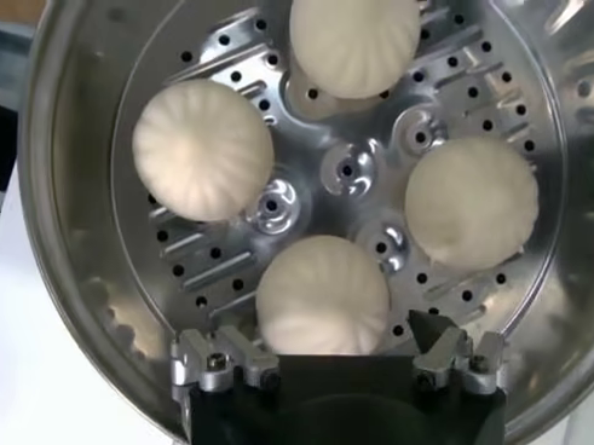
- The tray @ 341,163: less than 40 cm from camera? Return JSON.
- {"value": true}
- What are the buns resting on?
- A perforated metal steamer tray
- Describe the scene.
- Four pale, round buns with pleated tops sit spaced apart in a shiny round metal steamer with a perforated base. A black and silver gripper reaches in from the bottom edge, close to one of the buns. A white surface shows at the lower left.
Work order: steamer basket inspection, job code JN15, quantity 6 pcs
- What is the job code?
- JN15
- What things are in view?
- Four pale buns, a round metal steamer with holes, and part of a dark gripper are in view.
